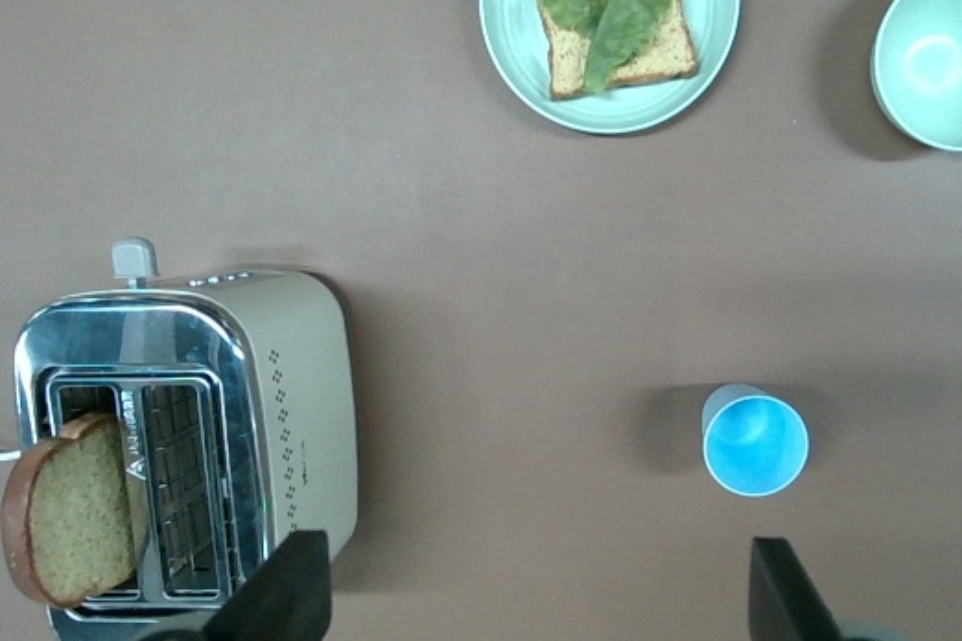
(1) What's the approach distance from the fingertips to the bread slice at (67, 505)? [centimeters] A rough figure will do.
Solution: About 25cm along the axis.
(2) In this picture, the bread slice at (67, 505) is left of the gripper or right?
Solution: Left for the bread slice at (67, 505).
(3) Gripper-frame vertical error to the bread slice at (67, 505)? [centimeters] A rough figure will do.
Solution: Move the gripper 8cm down.
